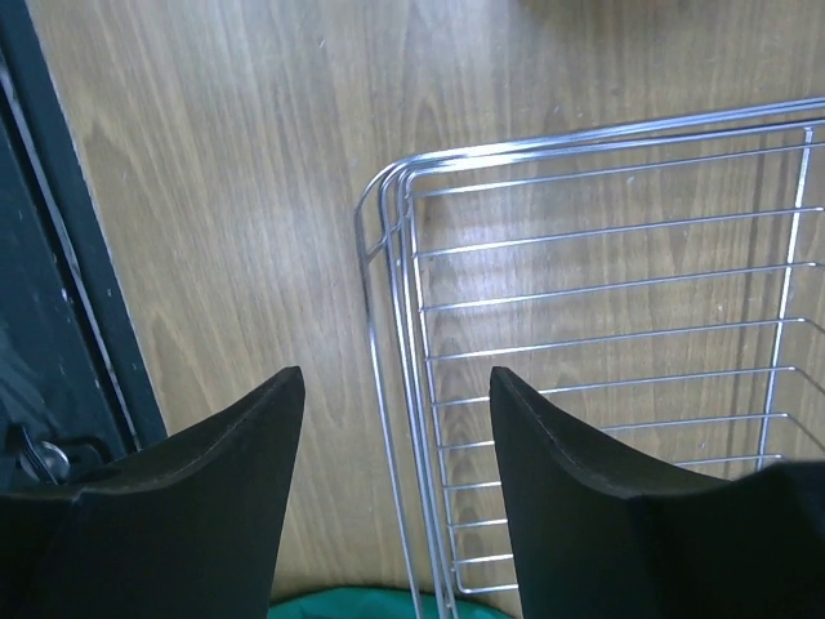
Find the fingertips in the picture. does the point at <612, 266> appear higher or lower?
higher

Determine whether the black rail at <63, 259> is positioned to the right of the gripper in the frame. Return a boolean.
false

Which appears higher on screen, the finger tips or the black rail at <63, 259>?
the black rail at <63, 259>

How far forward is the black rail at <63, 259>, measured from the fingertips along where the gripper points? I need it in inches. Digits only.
5.1

